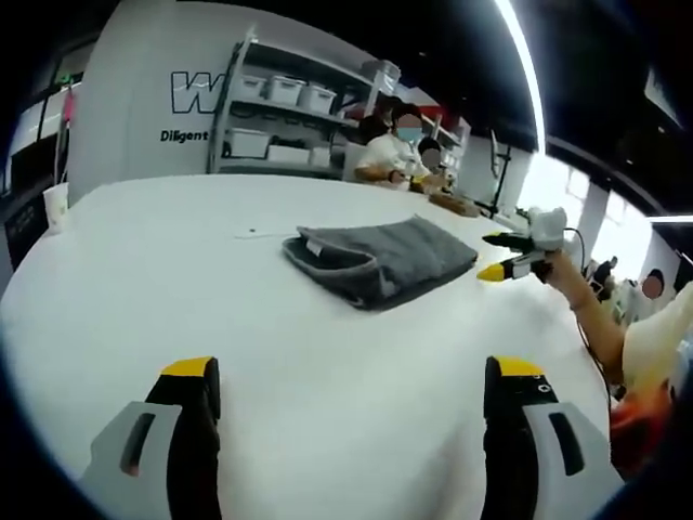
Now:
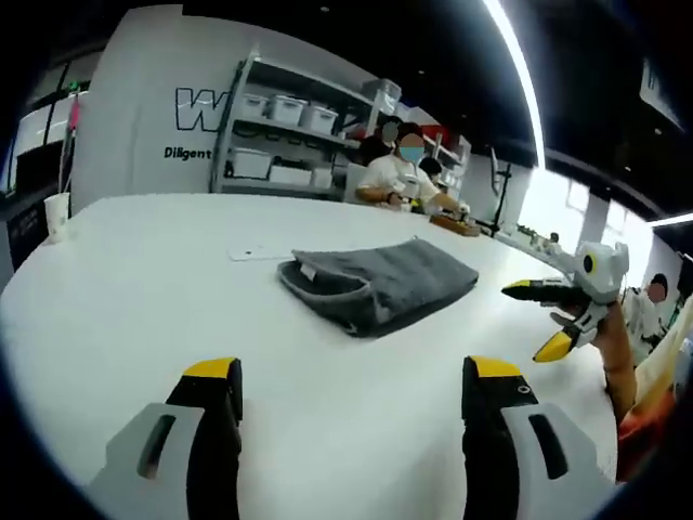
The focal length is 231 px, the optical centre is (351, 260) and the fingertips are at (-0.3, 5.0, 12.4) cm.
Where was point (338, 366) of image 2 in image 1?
[346, 339]
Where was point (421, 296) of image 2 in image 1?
[423, 271]
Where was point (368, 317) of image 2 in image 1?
[374, 290]
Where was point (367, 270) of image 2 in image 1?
[371, 246]
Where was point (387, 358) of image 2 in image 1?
[392, 331]
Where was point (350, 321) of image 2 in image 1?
[356, 294]
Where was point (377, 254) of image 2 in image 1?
[380, 230]
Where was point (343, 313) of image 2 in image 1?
[350, 287]
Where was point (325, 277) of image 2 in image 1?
[332, 253]
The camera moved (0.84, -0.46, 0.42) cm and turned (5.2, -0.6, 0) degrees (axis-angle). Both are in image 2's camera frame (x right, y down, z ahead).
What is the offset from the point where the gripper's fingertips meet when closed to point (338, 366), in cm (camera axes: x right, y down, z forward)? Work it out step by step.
In image 1: (346, 339)
Lens distortion: too large to triangulate
Depth by eye: about 17.2 cm
Right of the camera: about -1.1 cm
Down from the camera: about 8.6 cm
From the fingertips = (right, down, depth) - fingertips = (-1.1, 8.6, 17.2) - (-0.3, 5.0, 12.4) = (-0.8, 3.6, 4.8) cm
Would the fingertips close on that exact spot? no
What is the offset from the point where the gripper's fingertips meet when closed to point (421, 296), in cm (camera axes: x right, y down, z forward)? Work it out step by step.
In image 1: (423, 271)
Lens distortion: small
Without the rotation = (423, 271) rotated by (-5.2, 0.6, 0) degrees = (426, 292)
Disparity in x = 426 - 421 = 5 px, too small to triangulate
Depth by eye: about 26.6 cm
Right of the camera: about 8.5 cm
Down from the camera: about 4.3 cm
From the fingertips = (right, down, depth) - fingertips = (8.5, 4.3, 26.6) - (-0.3, 5.0, 12.4) = (8.8, -0.7, 14.2) cm
Would the fingertips close on that exact spot? no
